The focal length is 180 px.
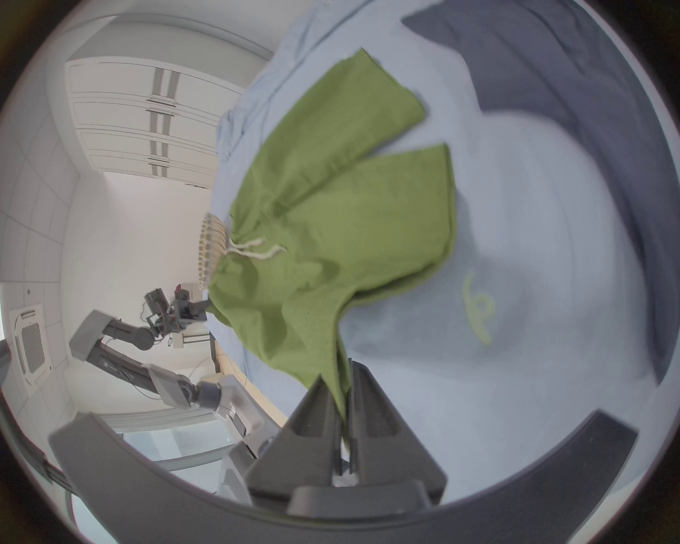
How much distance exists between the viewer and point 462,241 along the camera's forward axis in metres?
0.120

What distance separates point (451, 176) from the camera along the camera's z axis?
124 mm

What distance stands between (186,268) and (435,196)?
11.681 feet

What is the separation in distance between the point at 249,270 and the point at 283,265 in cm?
13.1

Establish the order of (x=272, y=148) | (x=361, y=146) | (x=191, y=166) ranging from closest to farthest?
(x=361, y=146)
(x=272, y=148)
(x=191, y=166)

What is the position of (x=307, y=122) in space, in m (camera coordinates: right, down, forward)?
(-0.048, -0.227, 0.226)

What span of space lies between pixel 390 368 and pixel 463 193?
0.529ft

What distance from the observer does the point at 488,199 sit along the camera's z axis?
4.15 inches

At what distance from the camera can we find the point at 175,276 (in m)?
2.380

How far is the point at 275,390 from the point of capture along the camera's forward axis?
304 millimetres

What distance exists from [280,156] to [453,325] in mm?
317

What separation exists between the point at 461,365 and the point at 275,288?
0.866 ft

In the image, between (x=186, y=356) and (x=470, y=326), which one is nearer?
(x=470, y=326)

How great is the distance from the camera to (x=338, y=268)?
185mm

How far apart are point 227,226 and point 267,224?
0.390 metres

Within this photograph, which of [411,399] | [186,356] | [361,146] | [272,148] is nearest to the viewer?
[411,399]

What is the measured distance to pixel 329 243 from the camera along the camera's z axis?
0.656 ft

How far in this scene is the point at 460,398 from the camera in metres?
0.110

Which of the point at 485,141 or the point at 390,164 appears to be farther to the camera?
the point at 390,164

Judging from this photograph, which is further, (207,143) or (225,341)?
(207,143)

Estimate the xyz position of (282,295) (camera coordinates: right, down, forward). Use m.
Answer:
(-0.084, 0.034, 0.263)

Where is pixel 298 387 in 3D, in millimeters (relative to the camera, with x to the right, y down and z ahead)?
(-64, 179, 252)

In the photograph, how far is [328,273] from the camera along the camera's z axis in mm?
184
